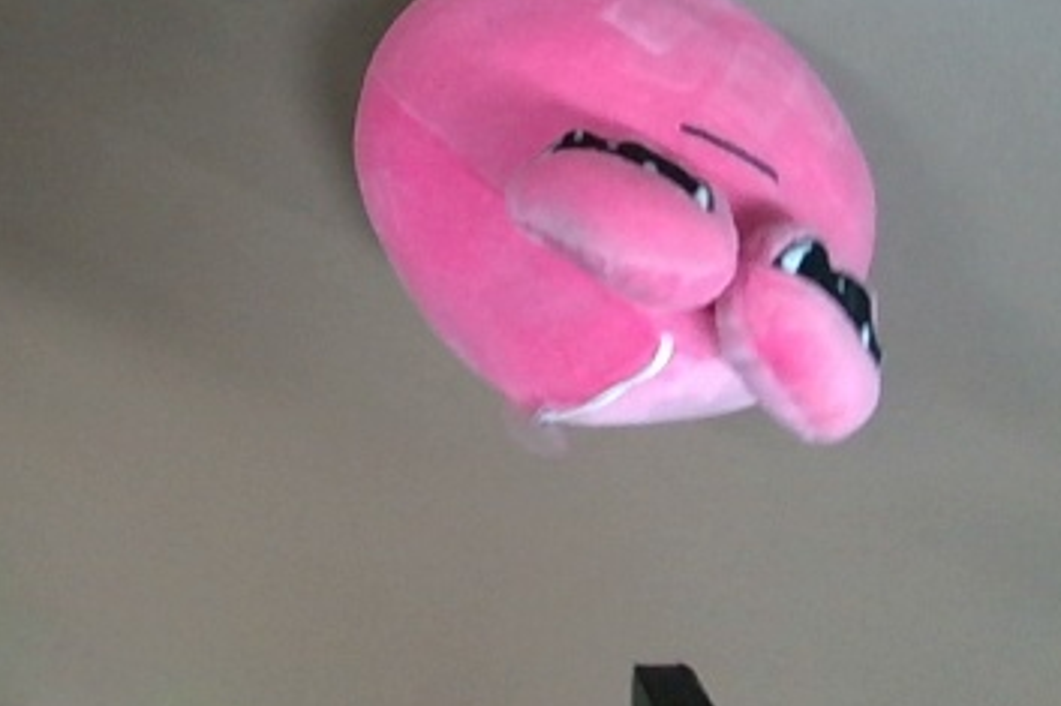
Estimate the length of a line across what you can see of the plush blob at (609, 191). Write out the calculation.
Real size ~ 17.1 cm
Endpoints: (359, 174), (872, 209)
Size in pixels = sqrt((872 - 359)**2 + (209 - 174)**2) = 514 px
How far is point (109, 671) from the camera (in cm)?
63.0
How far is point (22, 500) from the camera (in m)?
0.592
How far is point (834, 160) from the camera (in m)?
0.366
